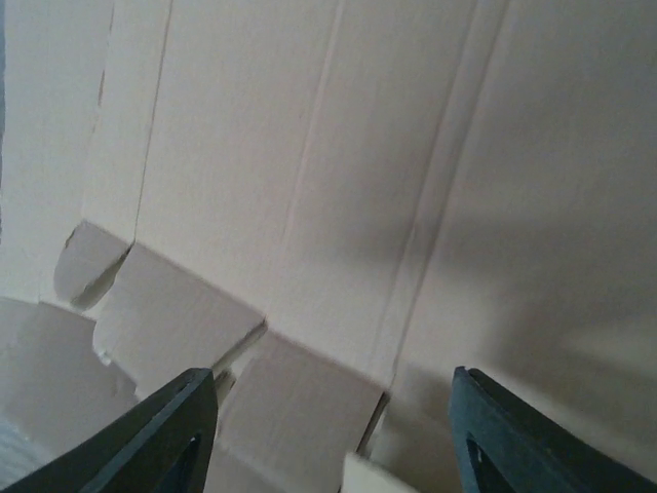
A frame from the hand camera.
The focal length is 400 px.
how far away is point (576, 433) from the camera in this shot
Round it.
4in
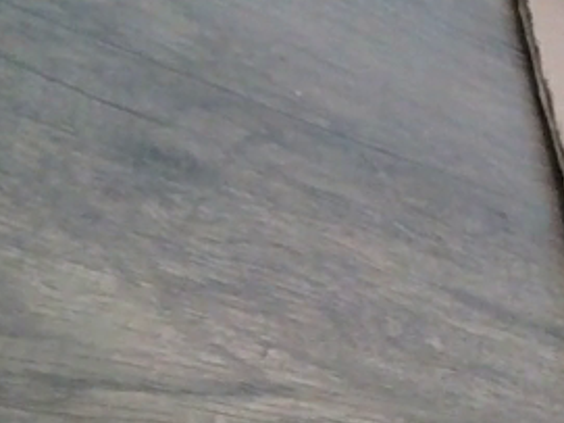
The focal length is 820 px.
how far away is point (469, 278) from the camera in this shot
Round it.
14in
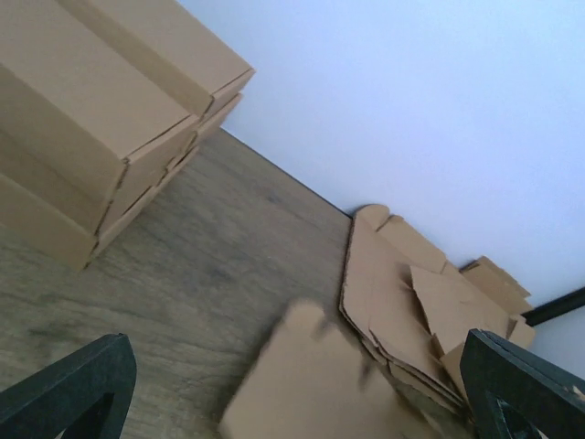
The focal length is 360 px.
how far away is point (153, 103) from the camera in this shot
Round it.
11in
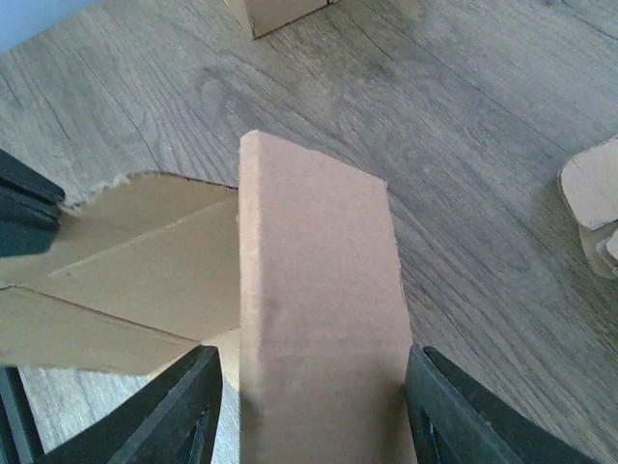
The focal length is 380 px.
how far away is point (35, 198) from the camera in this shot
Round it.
4in
